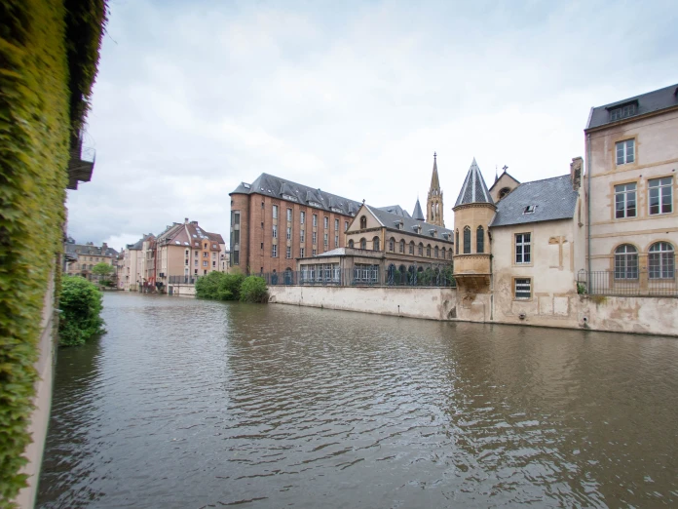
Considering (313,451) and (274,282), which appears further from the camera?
(274,282)

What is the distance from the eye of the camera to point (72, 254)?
28287 mm

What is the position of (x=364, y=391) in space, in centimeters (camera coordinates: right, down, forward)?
(65, 338, 877)

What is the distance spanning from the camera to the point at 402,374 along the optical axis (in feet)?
33.5

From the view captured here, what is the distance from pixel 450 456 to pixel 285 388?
4.58 m

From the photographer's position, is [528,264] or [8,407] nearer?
[8,407]

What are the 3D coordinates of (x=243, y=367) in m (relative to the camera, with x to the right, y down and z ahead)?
(-2.95, 3.48, 11.16)

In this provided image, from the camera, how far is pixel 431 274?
32.1 meters

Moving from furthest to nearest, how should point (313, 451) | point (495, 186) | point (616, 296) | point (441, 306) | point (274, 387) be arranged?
1. point (495, 186)
2. point (441, 306)
3. point (616, 296)
4. point (274, 387)
5. point (313, 451)

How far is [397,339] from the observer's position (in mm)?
16223

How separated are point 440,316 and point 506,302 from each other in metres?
4.29

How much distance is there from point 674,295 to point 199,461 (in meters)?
21.7

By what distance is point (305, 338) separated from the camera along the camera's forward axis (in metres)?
16.4

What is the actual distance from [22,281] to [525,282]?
23.0 metres

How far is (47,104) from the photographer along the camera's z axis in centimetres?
376

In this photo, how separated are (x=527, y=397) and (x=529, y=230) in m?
15.7

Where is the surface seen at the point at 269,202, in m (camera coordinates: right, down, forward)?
(-10.88, -8.21, 56.76)

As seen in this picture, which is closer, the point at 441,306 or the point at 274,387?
the point at 274,387

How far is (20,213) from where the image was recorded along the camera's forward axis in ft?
9.57

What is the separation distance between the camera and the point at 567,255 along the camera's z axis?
19816 millimetres

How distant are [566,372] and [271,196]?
2026 inches

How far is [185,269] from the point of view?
252ft

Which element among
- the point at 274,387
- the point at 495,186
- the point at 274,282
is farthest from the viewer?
the point at 274,282
